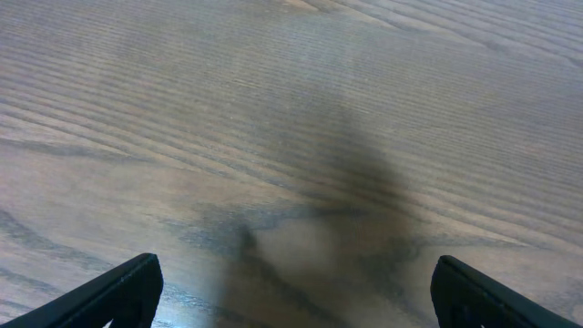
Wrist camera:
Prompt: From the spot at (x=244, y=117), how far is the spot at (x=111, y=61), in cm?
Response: 11.8 cm or so.

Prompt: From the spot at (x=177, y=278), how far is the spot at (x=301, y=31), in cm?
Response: 21.8 cm or so.

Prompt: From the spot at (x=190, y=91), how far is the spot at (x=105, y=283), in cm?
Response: 17.8 cm or so.

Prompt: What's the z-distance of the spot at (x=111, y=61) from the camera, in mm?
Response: 231 mm or so.

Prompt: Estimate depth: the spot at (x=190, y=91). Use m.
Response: That's 0.225 m.

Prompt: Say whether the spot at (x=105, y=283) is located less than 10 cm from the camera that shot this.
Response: Yes.

